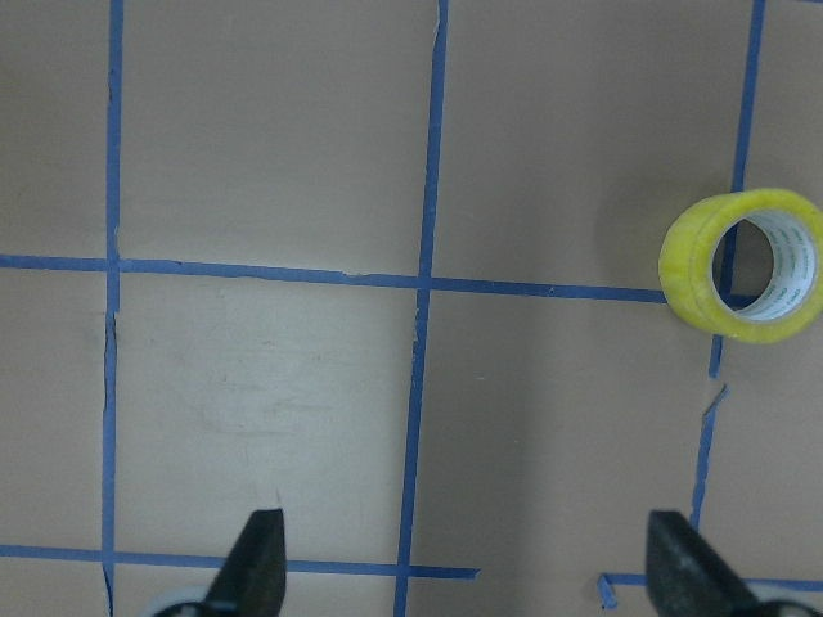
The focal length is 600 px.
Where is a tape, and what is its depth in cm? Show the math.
Position in the image: (790, 221)
Opposite edges: (740, 193), (740, 339)
Size in the image = 339 - 193 = 146 px
Physical size ~ 10.6 cm
Depth = focal length * physical size / size in the image = 600 * 10.6 / 146 = 43.6 cm
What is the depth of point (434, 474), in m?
0.487
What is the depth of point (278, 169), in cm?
45.7
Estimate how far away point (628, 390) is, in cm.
48.5
